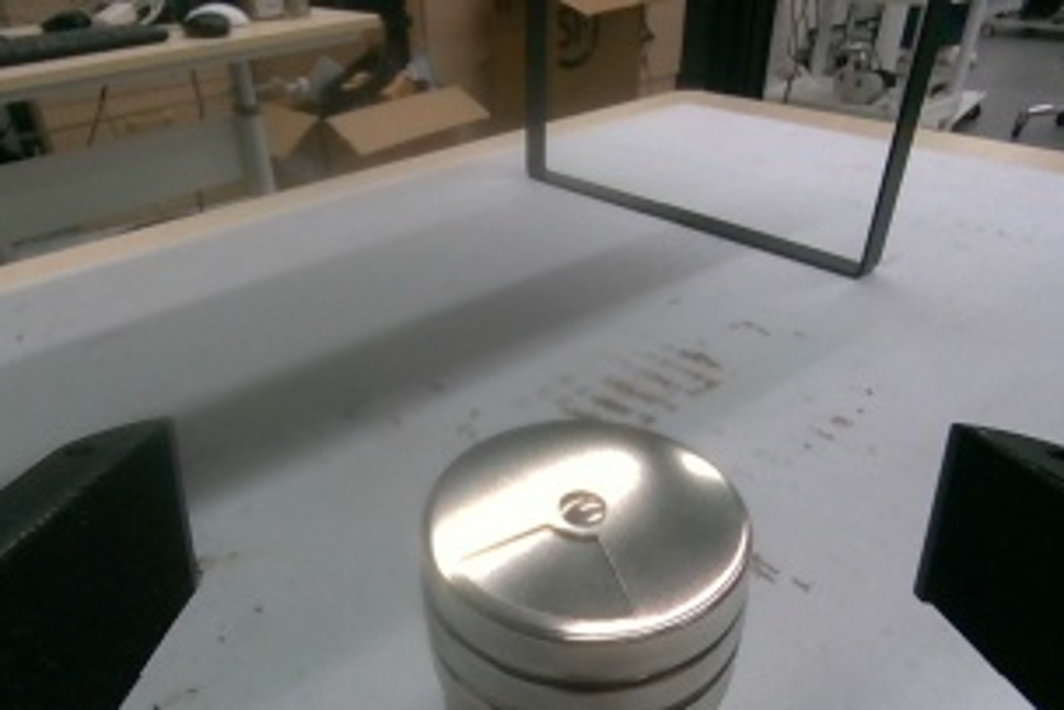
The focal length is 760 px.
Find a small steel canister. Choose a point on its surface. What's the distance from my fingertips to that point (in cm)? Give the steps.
Where the fingertips would meet: pixel (541, 471), depth ≈ 11.4 cm
Small steel canister: pixel (586, 526), depth ≈ 9.1 cm
Ahead = object depth − fingertip depth = 9.1 − 11.4 = -2.3 cm
Right of the fingertips ≈ 0.3 cm
Down from the fingertips ≈ 0.5 cm
Distance = √(ahead² + right² + down²) = √((-2.3)² + 0.3² + 0.5²) = 2.4 cm
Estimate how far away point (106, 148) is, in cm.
154.6
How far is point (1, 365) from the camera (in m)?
0.29
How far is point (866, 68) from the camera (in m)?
2.51
